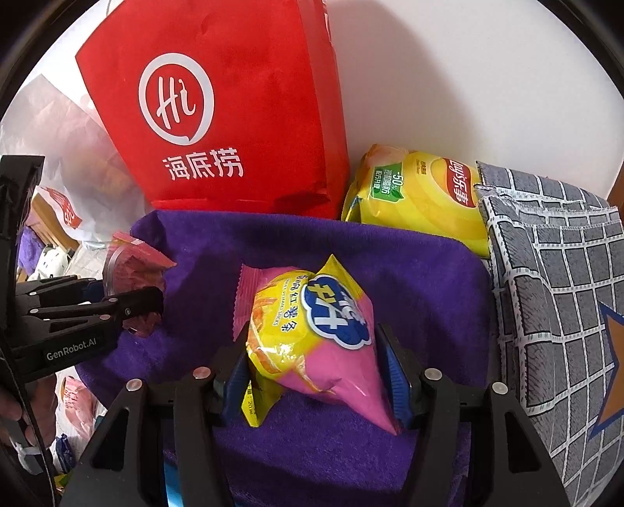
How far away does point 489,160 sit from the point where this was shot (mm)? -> 211 millimeters
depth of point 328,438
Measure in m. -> 0.124 meters
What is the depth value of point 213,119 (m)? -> 0.138 meters
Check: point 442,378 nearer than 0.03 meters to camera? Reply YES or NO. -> NO
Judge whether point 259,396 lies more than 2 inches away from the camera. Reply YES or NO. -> YES
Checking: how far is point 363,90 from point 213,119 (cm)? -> 15.4 centimeters
